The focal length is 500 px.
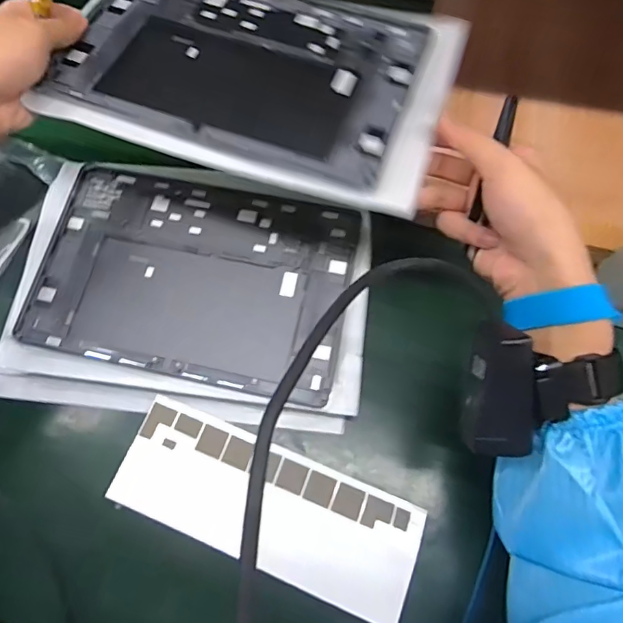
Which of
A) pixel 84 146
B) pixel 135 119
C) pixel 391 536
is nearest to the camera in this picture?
pixel 135 119

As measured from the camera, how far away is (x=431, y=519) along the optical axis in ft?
1.232

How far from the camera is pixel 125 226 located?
1.388ft

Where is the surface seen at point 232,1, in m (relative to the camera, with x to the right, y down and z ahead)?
(-0.065, -0.254, 0.391)

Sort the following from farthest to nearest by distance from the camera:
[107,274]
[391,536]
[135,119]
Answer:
[107,274], [391,536], [135,119]

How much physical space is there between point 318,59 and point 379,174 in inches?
4.54

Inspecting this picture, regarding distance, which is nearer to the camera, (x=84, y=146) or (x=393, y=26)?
(x=393, y=26)

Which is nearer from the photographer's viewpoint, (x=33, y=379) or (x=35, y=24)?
(x=35, y=24)

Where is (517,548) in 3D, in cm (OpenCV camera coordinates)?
(11.6, 13.4, 30.2)

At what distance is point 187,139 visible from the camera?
1.078 feet

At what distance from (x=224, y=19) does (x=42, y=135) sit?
9.19 inches

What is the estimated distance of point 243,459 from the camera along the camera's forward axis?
0.383 m

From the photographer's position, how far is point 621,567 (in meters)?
0.268

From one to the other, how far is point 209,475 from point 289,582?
92 mm

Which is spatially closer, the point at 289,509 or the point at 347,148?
the point at 347,148

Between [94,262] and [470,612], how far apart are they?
1.228 feet

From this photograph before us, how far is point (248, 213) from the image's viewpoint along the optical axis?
1.405ft

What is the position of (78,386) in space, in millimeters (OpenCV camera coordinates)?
(-185, 59, 389)

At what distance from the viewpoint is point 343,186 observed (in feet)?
1.053

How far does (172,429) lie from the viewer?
0.386 m

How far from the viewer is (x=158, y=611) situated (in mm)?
347

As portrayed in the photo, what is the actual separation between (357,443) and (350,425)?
1.5cm

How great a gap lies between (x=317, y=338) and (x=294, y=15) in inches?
12.84
